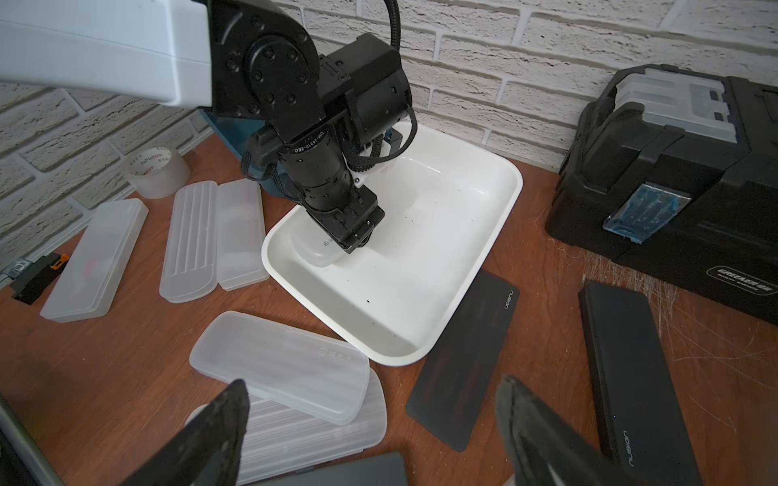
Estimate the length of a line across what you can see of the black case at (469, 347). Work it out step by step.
Physical size ~ 19.7 cm
Edges: (432, 434), (499, 277)
Size in pixels = sqrt((499 - 432)**2 + (434 - 277)**2) = 171 px
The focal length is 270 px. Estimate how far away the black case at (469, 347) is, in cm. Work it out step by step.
Distance = focal length * physical size / size in pixels = 270 * 19.7 / 171 = 31.1 cm
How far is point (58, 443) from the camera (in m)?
0.308
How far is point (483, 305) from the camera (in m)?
0.350
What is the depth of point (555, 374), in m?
0.325
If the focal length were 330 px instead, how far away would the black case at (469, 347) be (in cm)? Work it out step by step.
Distance = focal length * physical size / size in pixels = 330 * 19.7 / 171 = 38.0 cm
